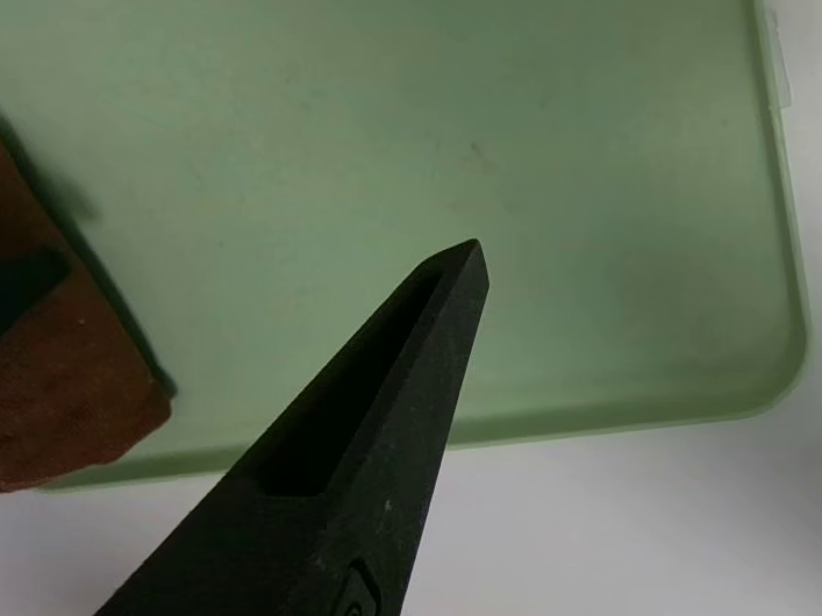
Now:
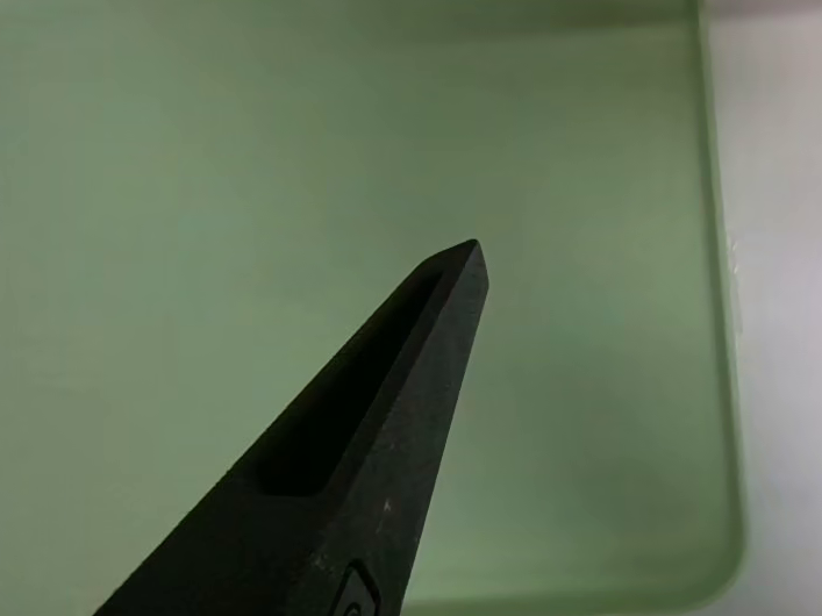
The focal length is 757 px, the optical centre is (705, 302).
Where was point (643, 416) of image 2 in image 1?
[687, 213]
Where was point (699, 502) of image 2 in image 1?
[756, 303]
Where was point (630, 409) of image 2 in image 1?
[672, 207]
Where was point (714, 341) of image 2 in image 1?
[759, 121]
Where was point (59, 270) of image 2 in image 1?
[67, 105]
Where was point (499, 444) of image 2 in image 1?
[538, 255]
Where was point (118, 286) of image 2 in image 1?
[127, 117]
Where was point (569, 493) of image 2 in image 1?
[617, 302]
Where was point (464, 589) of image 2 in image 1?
[524, 405]
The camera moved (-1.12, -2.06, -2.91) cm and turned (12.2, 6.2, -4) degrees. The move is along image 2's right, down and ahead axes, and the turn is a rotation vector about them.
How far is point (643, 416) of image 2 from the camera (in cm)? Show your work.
In image 1: (687, 213)
Lens distortion: small
With the camera's turn undone = (687, 213) rotated by (-12.2, -6.2, 4) degrees = (605, 371)
Disparity in y = 371 - 416 = -45 px
Pixels from centre = 371 - 302 = 69 px
Depth = (focal length * move down - pixels from centre * move ahead) / disparity = (757 * (-2.06) - 69 * (-2.91)) / (-45) = (-1559.42 - (-200.79)) / (-45) = -1358.63 / (-45) = 30.2 cm
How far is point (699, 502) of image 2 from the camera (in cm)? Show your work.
In image 1: (756, 303)
Lens distortion: small
With the camera's turn undone = (756, 303) rotated by (-12.2, -6.2, 4) degrees = (668, 467)
Disparity in y = 467 - 502 = -35 px
Pixels from centre = 467 - 302 = 165 px
Depth = (focal length * move down - pixels from centre * move ahead) / disparity = (757 * (-2.06) - 165 * (-2.91)) / (-35) = (-1559.42 - (-480.15)) / (-35) = -1079.27 / (-35) = 30.8 cm
